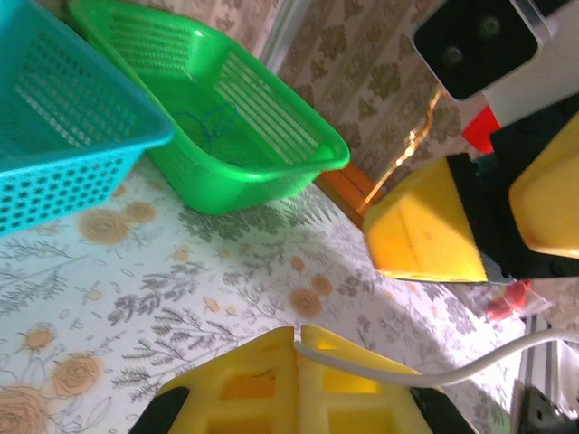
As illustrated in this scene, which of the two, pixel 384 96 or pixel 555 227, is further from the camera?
pixel 384 96

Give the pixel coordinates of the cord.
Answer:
[382,374]

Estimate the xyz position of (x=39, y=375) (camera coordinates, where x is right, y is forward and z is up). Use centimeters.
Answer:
(-16.8, 23.2, -10.5)

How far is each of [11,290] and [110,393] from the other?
0.357 ft

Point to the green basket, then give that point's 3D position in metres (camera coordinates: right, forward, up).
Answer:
[298, 172], at (0.007, 0.397, 0.051)

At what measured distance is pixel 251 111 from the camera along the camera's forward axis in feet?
1.944

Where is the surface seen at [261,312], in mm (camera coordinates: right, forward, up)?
(-31, 353, -95)

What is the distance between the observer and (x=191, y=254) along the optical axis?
14.28 inches

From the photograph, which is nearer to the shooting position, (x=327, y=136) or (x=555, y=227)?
(x=555, y=227)

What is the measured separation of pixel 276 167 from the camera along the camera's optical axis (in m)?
0.372

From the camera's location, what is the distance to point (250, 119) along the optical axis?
59.5 centimetres

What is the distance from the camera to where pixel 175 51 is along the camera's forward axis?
0.585 metres

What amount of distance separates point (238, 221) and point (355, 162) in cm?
40.5

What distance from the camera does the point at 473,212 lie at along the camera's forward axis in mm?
154

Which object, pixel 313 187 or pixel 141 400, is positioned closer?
pixel 141 400

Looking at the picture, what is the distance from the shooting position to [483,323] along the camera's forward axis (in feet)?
1.719

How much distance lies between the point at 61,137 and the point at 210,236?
190 millimetres

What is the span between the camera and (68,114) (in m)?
0.367

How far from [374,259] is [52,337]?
9.78 inches
